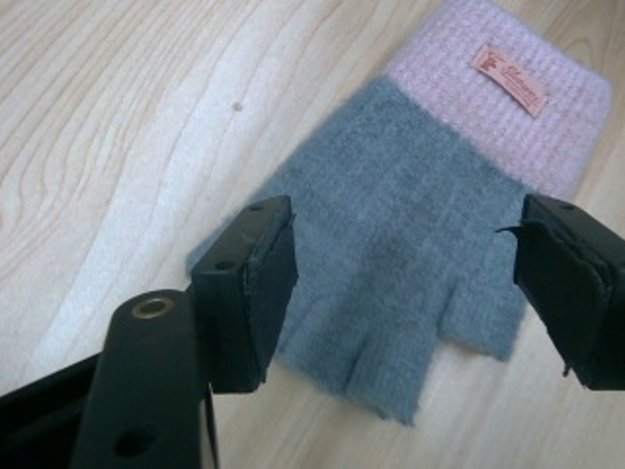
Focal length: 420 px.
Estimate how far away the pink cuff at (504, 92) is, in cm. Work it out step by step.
True span ~ 9.9 cm
Endpoints: (417, 34), (591, 150)
Span in the image = sqrt((591 - 417)**2 + (150 - 34)**2) = 209 px
Distance = focal length * true span / span in the image = 420 * 9.9 / 209 = 19.9 cm
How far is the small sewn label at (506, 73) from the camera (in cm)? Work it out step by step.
True span ~ 4.0 cm
Endpoints: (479, 51), (543, 105)
Span in the image = sqrt((543 - 479)**2 + (105 - 51)**2) = 84 px
Distance = focal length * true span / span in the image = 420 * 4.0 / 84 = 20.0 cm
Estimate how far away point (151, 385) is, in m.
0.056
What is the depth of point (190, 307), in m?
0.072
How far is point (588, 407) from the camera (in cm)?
16.9
